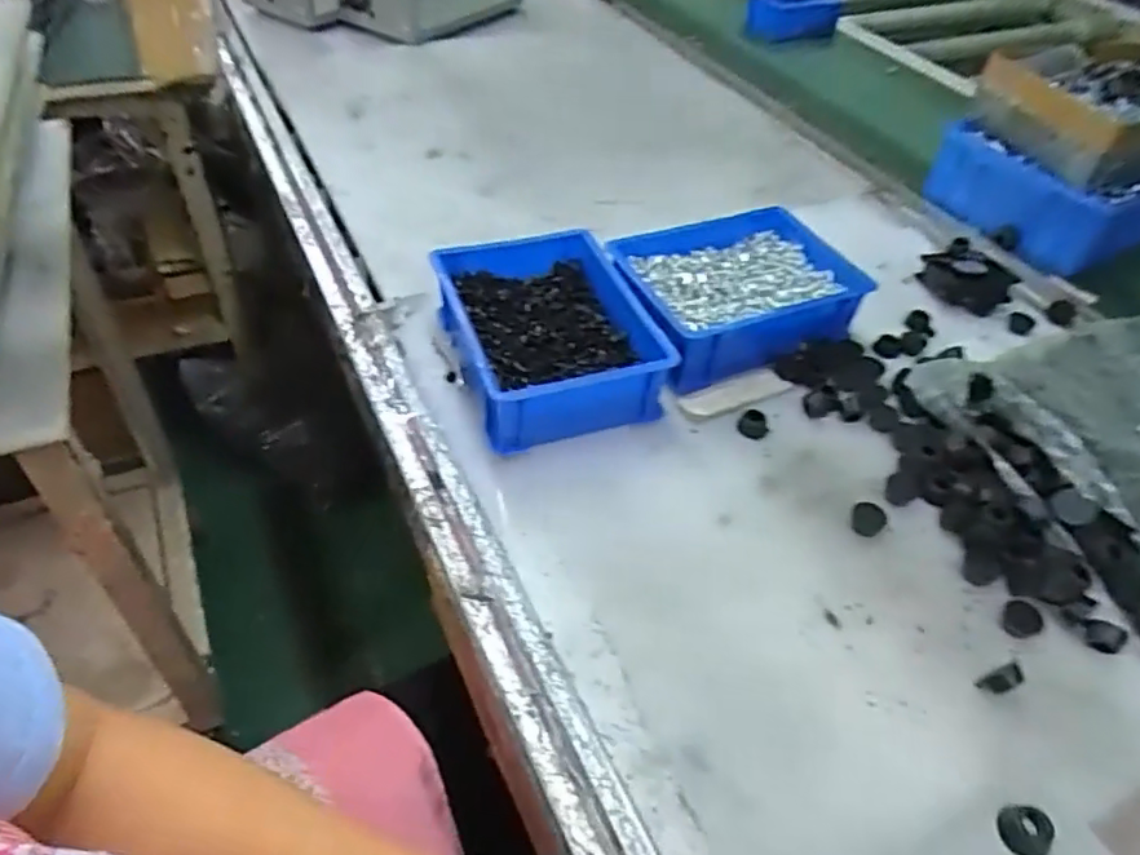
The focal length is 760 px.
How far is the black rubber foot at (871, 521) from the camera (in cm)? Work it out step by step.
Edge pixels: (850, 519), (887, 519)
True size ≈ 2.6 cm
Size in the image = 887 − 850 = 37 px
Distance = focal length × true size / size in the image = 760 × 2.6 / 37 = 53.4 cm
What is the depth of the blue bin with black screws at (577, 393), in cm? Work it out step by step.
Edge pixels: (461, 376), (662, 331)
True size ≈ 17.0 cm
Size in the image = √((662 − 461)² + (376 − 331)²) = 206 px
Distance = focal length × true size / size in the image = 760 × 17.0 / 206 = 62.7 cm
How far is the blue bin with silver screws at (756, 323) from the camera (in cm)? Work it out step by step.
Edge pixels: (607, 245), (874, 287)
True size ≈ 24.6 cm
Size in the image = √((874 − 607)² + (287 − 245)²) = 270 px
Distance = focal length × true size / size in the image = 760 × 24.6 / 270 = 69.2 cm
